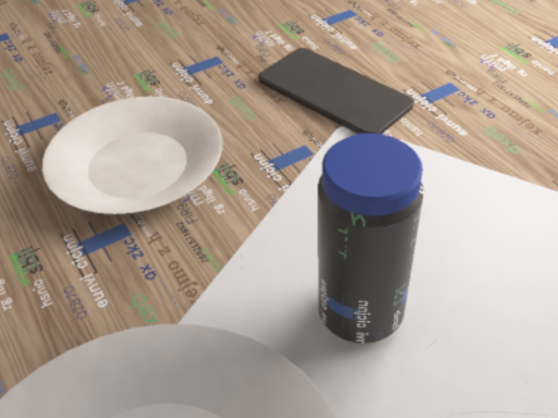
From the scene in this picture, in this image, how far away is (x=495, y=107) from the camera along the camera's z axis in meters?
0.640

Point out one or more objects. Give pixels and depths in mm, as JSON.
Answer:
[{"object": "plate", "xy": [132, 155], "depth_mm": 607}, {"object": "jar", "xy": [367, 234], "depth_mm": 371}, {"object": "phone", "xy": [336, 92], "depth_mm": 652}]

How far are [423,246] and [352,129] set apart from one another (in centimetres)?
15.3

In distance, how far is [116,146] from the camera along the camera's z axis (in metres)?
0.617

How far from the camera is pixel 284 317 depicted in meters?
0.478

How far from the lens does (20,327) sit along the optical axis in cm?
48.5

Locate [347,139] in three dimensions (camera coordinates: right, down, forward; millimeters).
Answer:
(41, -42, 389)

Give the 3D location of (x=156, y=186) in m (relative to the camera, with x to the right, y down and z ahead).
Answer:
(-0.106, -0.019, 0.576)

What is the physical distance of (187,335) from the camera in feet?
1.482

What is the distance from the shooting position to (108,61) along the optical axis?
2.377ft

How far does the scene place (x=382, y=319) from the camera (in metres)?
0.434

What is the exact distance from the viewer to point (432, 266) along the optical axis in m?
0.504
